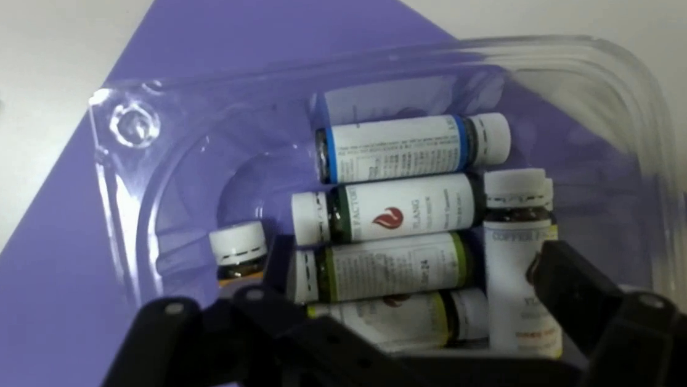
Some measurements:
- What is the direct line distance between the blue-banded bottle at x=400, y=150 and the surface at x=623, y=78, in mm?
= 119
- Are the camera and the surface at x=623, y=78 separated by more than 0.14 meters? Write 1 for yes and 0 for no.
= 1
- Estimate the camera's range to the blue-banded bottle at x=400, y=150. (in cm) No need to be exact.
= 18
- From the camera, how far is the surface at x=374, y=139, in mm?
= 183
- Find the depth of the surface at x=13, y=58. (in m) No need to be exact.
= 0.19
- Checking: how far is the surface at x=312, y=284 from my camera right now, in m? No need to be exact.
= 0.18
